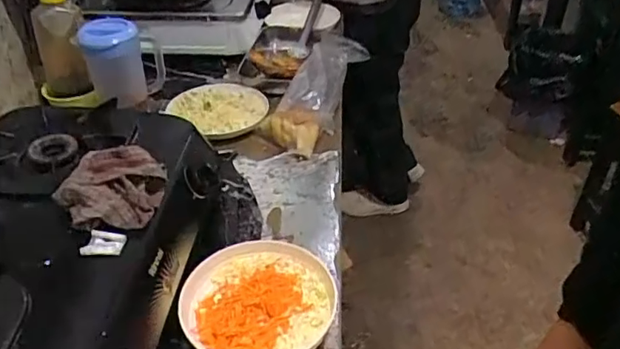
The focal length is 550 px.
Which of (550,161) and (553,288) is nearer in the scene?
(553,288)

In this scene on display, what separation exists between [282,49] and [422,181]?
3.175 ft

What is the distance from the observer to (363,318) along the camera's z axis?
155.3 centimetres

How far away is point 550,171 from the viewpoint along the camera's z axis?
1990 millimetres

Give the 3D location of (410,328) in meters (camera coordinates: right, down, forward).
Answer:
(0.280, 0.431, 1.546)

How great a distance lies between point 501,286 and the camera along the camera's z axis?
165.7 cm

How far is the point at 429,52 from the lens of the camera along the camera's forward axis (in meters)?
2.530

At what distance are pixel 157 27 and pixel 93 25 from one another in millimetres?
181

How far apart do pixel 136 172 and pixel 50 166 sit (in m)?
0.161

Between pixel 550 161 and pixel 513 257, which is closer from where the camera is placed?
pixel 513 257

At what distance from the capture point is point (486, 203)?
194.4 centimetres

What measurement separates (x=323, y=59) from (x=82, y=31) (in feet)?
1.362

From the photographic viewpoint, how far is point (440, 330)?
1.554 metres

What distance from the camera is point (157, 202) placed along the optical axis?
69.8cm

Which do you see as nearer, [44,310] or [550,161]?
[44,310]

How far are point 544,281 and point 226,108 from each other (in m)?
1.188

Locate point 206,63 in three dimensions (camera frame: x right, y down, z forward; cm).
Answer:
(-22.0, -23.6, 117.2)

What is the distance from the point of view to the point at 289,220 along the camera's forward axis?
829 millimetres

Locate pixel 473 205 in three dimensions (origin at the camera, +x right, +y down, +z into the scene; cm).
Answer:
(56.6, 10.9, 192.2)

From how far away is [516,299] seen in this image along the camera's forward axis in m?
1.637

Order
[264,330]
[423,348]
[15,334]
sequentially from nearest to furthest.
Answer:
[15,334]
[264,330]
[423,348]

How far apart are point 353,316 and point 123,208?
1.016 meters

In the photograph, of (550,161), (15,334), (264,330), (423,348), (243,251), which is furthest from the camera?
(550,161)
